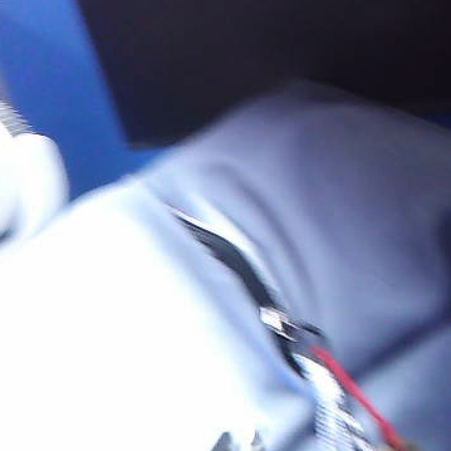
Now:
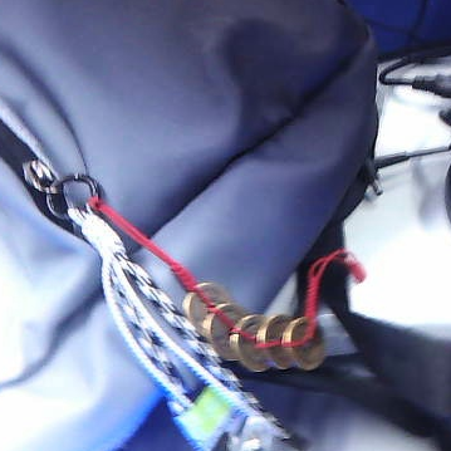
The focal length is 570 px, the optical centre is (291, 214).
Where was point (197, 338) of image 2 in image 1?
out of view
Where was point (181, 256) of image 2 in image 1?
[385, 411]
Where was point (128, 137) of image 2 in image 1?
[350, 294]
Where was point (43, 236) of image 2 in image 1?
[274, 373]
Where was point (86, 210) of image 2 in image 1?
[315, 359]
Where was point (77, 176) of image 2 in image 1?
[311, 328]
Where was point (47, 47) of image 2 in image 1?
[291, 202]
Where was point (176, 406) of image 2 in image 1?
out of view
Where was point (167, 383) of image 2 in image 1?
out of view
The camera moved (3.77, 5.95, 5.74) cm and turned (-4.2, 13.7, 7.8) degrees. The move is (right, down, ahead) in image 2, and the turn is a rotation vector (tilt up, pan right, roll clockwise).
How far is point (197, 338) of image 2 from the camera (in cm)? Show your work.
Same point in image 1: out of view, so can't triangulate
Depth: about 23.9 cm
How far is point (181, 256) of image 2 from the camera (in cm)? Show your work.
Same point in image 1: (385, 411)
Lens distortion: small
Without the rotation = (385, 411) rotated by (4.2, -13.7, -7.8) degrees = (270, 358)
Disparity in y = 358 - 256 = 102 px
Pixels from centre = 358 - 214 = 144 px
Depth = (focal length * move down - pixels from centre * move ahead) / disparity = (570 * 5.95 - 144 * 5.74) / 102 = (3391.5 - 826.56) / 102 = 2564.94 / 102 = 25.1 cm
